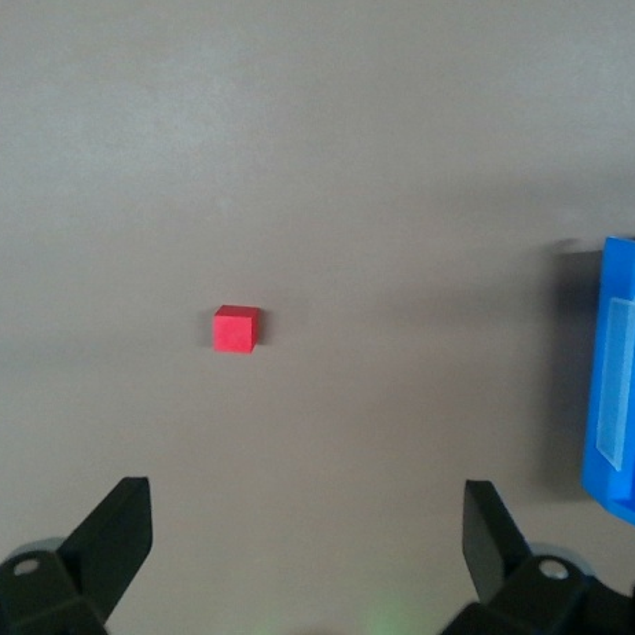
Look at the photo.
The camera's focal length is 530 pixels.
[request] In the wrist camera image, does the gripper need to move up or down to point straight at the red cube?
[reply] Up.
[request] find the forward offset of the red cube from the fingertips along the gripper's axis
(Unit: m)
[reply] 0.316 m.
[request] Where does the red cube sit, left or right, with respect to the gripper?
[reply] Left.
